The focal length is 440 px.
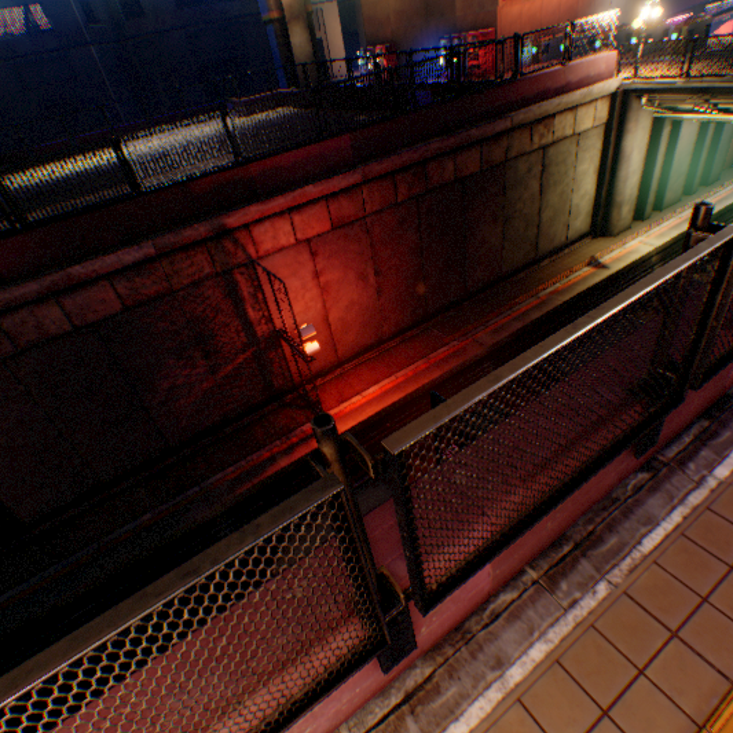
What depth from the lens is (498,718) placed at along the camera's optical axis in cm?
264

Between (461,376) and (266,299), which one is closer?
(266,299)

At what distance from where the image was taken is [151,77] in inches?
1429

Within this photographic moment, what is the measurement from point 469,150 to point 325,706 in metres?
15.5

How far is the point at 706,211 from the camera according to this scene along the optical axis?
91.4 inches

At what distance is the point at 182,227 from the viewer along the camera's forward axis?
35.2ft

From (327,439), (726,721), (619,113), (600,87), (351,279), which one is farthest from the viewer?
(619,113)

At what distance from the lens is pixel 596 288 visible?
17.7m

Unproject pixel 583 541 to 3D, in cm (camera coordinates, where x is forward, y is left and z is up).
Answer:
(334, -163, -131)

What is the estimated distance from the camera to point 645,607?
117 inches

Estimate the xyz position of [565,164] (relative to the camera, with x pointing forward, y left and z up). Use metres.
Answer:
(17.47, -7.91, 8.04)

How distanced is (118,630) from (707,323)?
121 inches

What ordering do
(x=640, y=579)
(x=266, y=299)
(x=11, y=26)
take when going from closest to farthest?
1. (x=640, y=579)
2. (x=266, y=299)
3. (x=11, y=26)

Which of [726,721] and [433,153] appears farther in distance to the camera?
[433,153]

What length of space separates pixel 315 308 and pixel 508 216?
864cm

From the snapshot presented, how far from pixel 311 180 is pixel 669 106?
1473 cm

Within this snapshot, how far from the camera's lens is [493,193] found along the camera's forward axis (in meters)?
16.0

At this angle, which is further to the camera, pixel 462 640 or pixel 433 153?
pixel 433 153

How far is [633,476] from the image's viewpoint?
3.70m

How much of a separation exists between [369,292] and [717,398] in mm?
11476

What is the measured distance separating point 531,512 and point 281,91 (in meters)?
31.5

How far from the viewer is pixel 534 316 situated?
16.3m

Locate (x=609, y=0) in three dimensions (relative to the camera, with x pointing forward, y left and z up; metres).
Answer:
(25.49, -14.14, 21.28)
